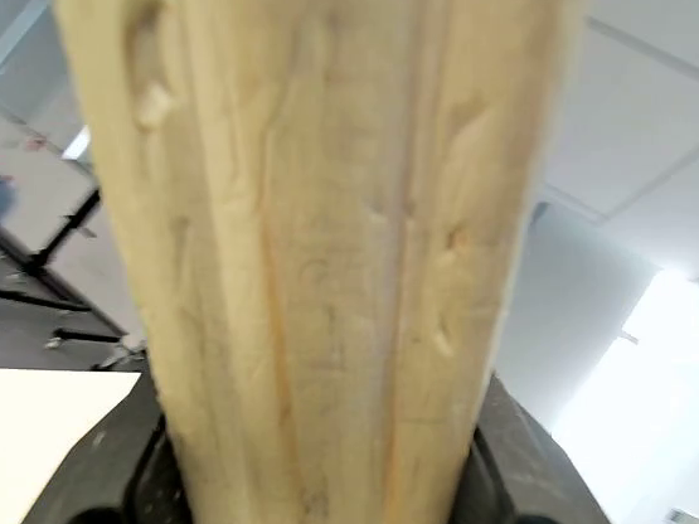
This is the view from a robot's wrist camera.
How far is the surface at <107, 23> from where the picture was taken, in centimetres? 3.8 centimetres.
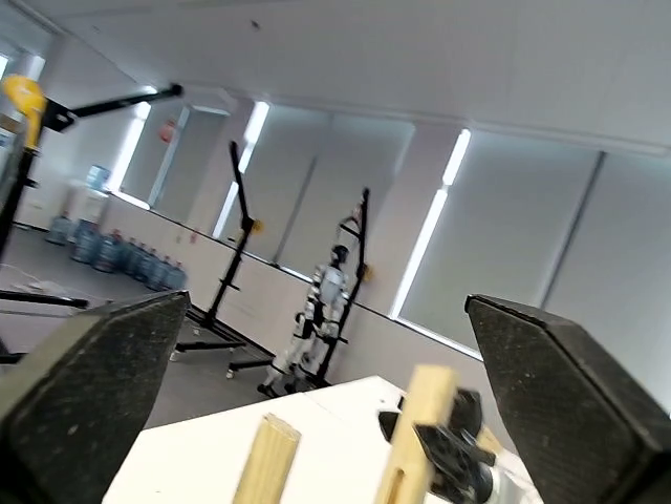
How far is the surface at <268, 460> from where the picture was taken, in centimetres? 25.9 centimetres.
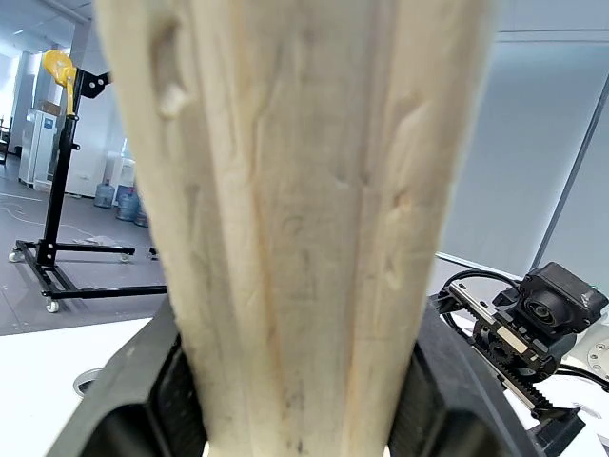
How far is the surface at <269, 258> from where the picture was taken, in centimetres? 4.6 centimetres.
